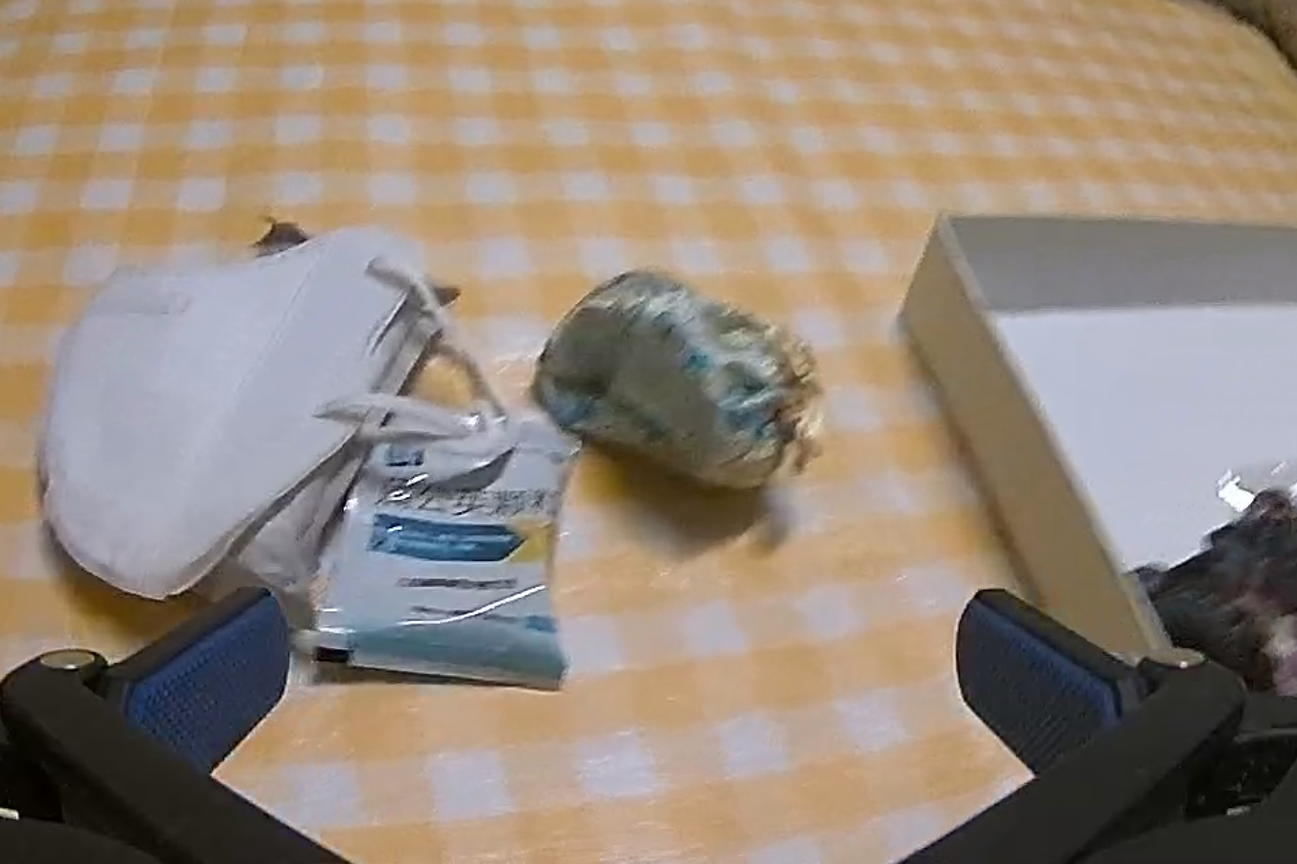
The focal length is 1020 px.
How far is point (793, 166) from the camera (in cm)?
46.1
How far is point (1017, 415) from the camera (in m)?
0.324
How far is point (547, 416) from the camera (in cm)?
34.3
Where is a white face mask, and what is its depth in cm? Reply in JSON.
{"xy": [213, 415], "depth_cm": 28.4}
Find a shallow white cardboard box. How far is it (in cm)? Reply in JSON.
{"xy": [1111, 366], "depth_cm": 40.7}
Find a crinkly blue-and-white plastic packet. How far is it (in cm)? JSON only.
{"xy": [439, 556], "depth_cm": 28.8}
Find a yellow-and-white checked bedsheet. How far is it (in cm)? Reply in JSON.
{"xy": [575, 90], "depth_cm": 47.0}
